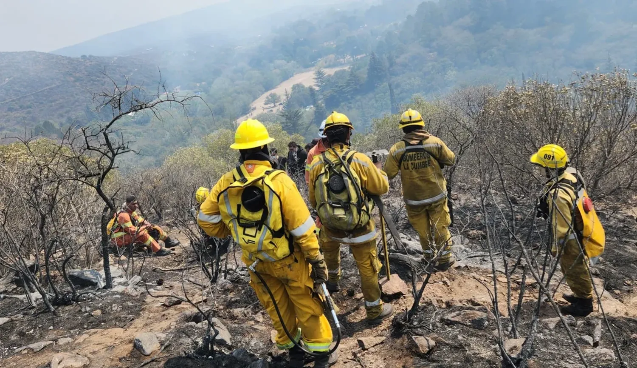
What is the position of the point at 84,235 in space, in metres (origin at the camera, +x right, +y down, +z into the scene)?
(-3.77, 0.83, 6.28)

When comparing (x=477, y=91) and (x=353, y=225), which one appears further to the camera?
(x=477, y=91)

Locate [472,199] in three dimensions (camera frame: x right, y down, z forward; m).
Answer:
(3.47, 0.34, 8.75)

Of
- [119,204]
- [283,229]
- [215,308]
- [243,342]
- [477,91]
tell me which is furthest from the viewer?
[477,91]

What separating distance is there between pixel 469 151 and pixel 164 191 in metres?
10.3

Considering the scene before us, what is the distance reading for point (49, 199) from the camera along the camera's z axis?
4.50 metres

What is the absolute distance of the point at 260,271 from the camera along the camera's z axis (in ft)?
9.93

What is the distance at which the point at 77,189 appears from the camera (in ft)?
23.5

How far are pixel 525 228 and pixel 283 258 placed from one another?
5227mm

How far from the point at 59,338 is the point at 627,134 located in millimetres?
8919

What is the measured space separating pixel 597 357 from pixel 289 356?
2.22 m

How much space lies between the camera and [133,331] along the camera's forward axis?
12.3 ft

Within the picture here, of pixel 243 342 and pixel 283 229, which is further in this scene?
pixel 243 342

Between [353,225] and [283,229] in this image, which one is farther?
[353,225]

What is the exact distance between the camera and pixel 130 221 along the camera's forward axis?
6.95 metres

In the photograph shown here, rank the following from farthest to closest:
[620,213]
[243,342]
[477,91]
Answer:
[477,91] → [620,213] → [243,342]

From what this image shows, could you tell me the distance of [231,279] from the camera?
4973mm

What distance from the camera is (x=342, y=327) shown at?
13.1 feet

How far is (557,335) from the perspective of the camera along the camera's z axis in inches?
118

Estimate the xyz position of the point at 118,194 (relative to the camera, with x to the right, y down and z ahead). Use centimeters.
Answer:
(-722, 37, 1403)

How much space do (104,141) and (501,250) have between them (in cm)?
392

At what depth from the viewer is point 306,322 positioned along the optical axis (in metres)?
3.04

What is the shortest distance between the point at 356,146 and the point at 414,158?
80.0 ft
